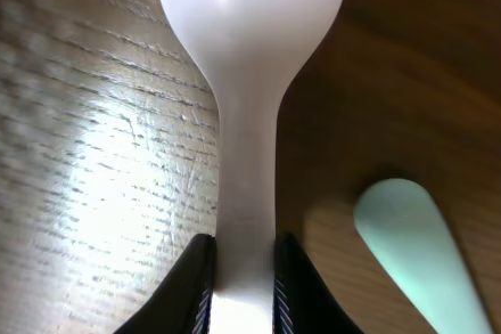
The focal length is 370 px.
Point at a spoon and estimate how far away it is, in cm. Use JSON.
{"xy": [401, 227], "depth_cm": 11.0}
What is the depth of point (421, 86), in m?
0.099
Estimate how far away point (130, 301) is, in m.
0.127
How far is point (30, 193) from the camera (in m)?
0.112
